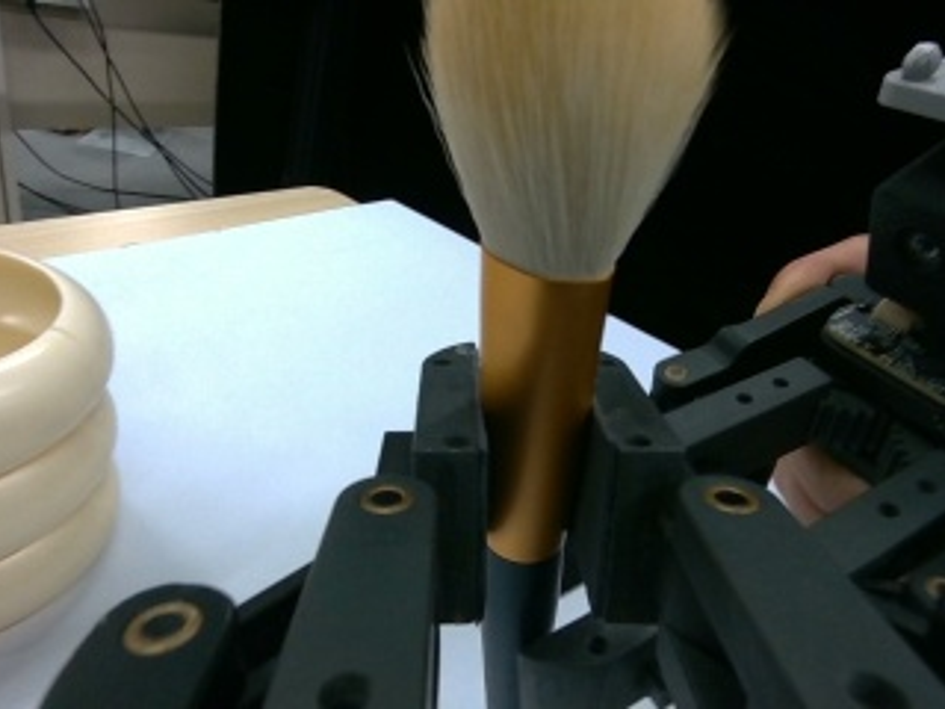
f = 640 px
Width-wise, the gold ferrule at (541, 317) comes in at 0.6 inches.
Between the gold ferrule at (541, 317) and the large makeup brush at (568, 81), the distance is 1.1 inches.
